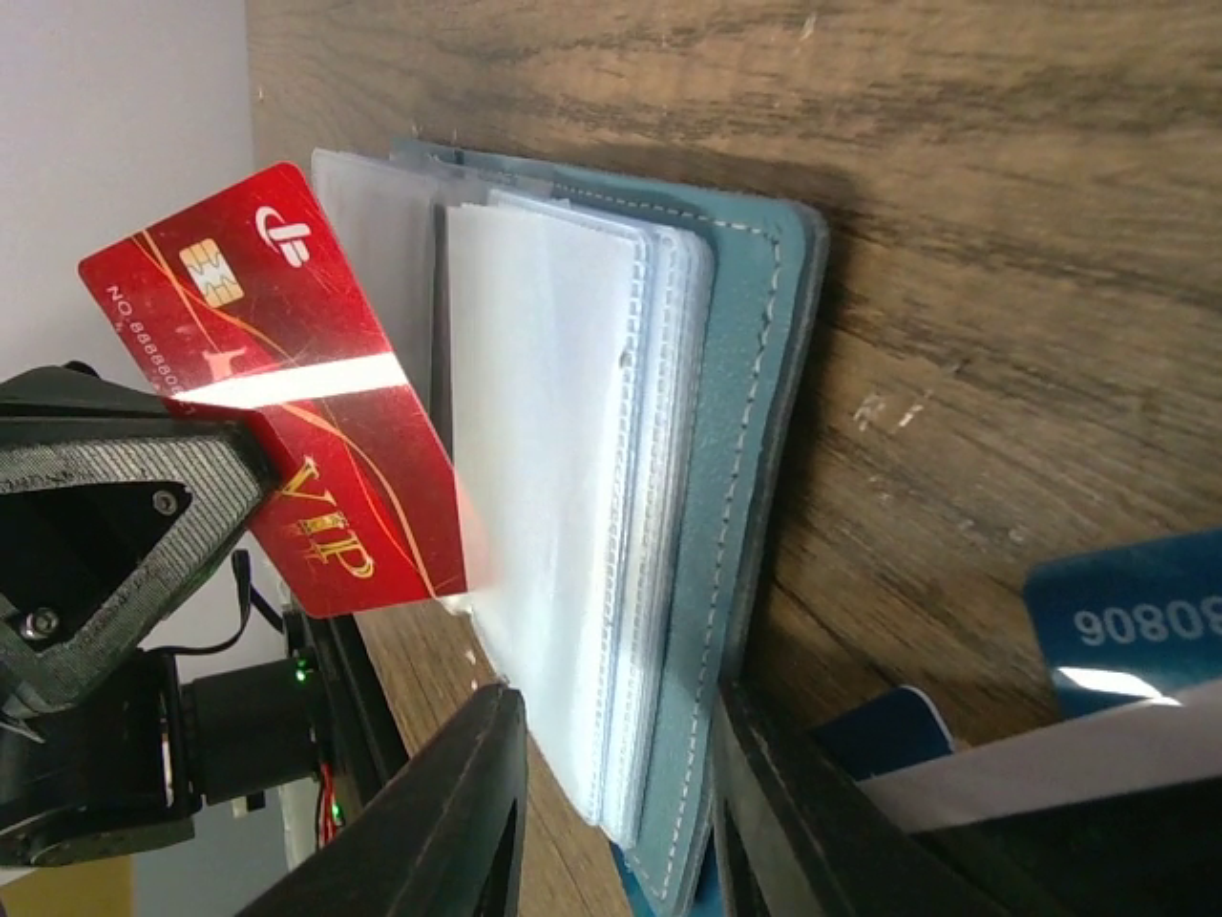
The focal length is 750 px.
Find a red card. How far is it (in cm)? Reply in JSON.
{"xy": [235, 304], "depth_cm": 13.3}
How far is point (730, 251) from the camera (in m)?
0.081
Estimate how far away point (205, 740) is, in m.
0.349
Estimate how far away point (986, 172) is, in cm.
6.2
